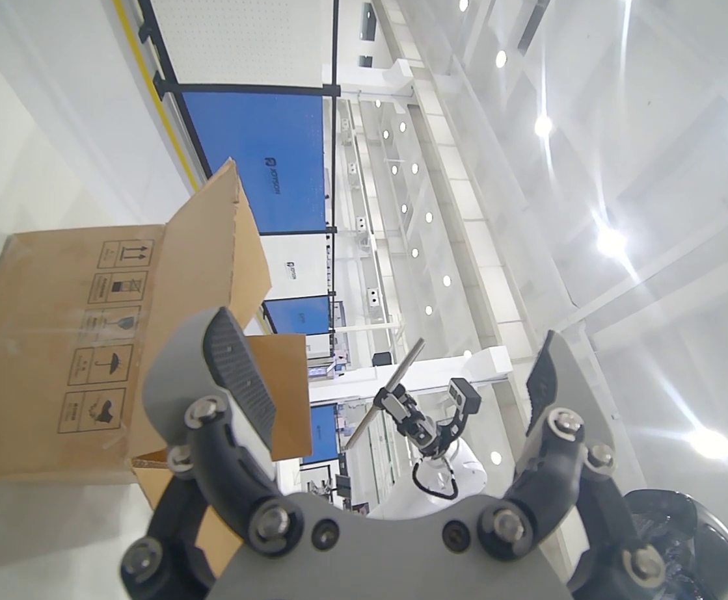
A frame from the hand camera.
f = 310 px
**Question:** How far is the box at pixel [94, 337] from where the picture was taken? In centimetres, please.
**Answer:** 28 centimetres

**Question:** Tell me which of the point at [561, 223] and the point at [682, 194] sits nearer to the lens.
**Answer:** The point at [682, 194]

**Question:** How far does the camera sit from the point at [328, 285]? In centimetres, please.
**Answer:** 405 centimetres

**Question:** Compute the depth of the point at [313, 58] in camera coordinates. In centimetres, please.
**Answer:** 199 centimetres

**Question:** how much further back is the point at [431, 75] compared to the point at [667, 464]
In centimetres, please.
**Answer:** 391 centimetres

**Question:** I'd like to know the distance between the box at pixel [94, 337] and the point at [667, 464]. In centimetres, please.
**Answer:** 527 centimetres

